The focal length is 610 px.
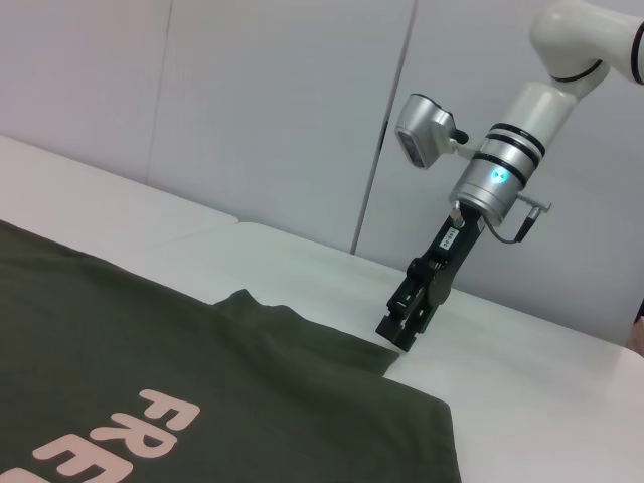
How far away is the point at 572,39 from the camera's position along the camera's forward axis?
19.94 inches

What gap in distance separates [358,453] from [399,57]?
52.7 cm

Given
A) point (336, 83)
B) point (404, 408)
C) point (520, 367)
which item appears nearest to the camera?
point (404, 408)

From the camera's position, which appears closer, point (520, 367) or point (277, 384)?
point (277, 384)

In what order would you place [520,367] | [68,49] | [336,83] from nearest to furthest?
[520,367] → [336,83] → [68,49]

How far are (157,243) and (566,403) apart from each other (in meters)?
0.472

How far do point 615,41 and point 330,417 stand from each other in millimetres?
366

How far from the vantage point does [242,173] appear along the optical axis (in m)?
0.905

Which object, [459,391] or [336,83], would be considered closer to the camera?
[459,391]

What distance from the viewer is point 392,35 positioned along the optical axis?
2.540ft

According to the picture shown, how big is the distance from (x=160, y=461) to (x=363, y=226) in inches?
20.92

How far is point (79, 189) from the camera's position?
34.09 inches

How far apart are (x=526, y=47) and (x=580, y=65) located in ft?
0.705

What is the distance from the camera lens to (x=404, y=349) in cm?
57.0

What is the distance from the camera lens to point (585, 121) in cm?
72.9

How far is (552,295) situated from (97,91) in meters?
0.734

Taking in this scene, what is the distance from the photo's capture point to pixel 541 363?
646mm

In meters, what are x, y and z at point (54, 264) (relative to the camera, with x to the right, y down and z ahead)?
(-0.252, 0.018, 0.598)

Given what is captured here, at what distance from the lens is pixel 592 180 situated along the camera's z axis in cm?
74.1

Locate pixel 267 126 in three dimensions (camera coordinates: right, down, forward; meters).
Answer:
(-0.068, -0.169, 0.870)

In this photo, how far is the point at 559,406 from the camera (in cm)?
56.1

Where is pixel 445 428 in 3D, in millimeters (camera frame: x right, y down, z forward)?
(97, 137, 460)
